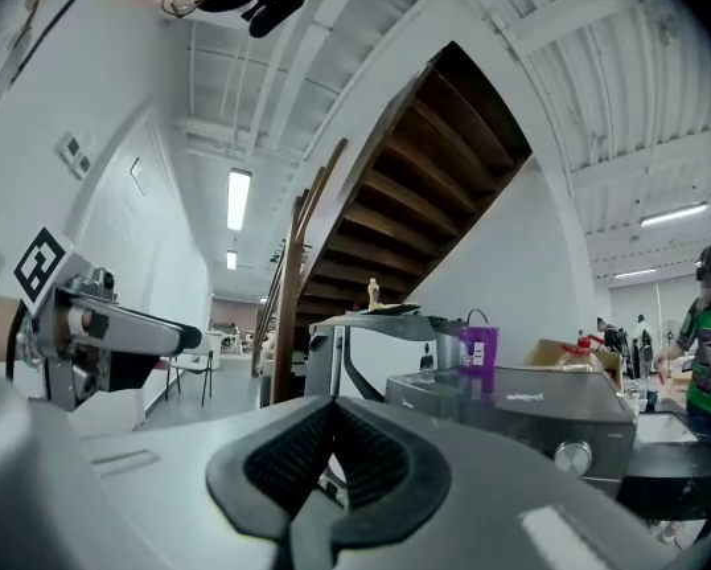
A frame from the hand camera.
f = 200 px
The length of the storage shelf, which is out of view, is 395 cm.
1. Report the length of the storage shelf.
395 cm
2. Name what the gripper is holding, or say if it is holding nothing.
nothing
3. checking depth order, the machine near <505, 409> or pixel <434, 257> nearer the camera? Reply in plain English.
That's the machine near <505, 409>.
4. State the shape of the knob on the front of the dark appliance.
round
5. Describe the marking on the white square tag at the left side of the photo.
black-and-white fiducial marker pattern
